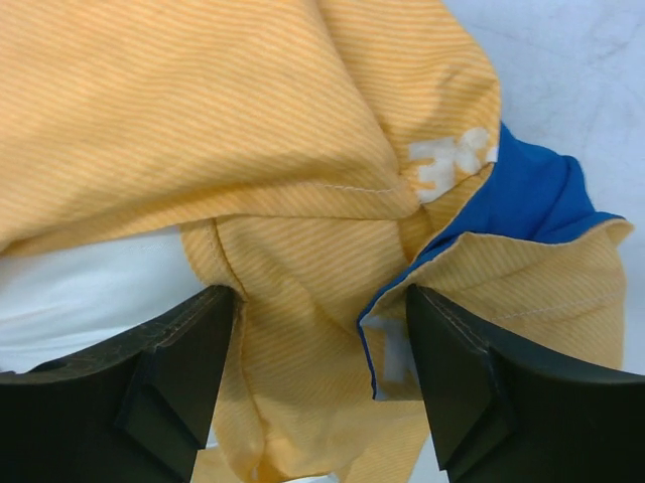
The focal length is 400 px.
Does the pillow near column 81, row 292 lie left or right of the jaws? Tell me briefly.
In this image, the pillow near column 81, row 292 sits on the gripper's left.
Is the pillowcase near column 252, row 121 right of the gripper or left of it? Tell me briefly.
Relative to my fingers, the pillowcase near column 252, row 121 is on my left.
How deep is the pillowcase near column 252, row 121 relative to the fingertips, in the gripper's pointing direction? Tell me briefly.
The approach-axis offset between the TCP and the pillowcase near column 252, row 121 is 0.011 m.
